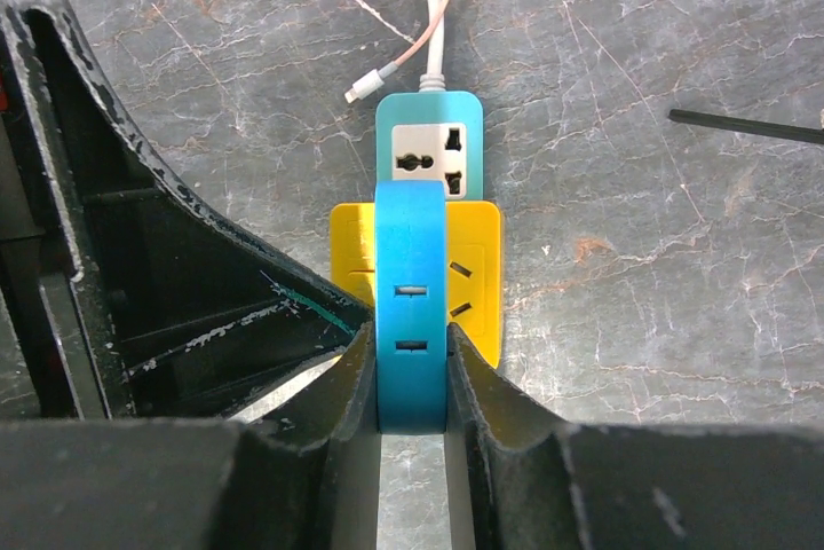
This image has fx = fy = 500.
If the teal power strip gets picked up only if it is not closer to the camera than the blue cube adapter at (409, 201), does the teal power strip get picked up? Yes
If an editor dragged the two together until they overlapped, respecting occlusion by depth, which of the blue cube adapter or the teal power strip would stay fully visible? The blue cube adapter
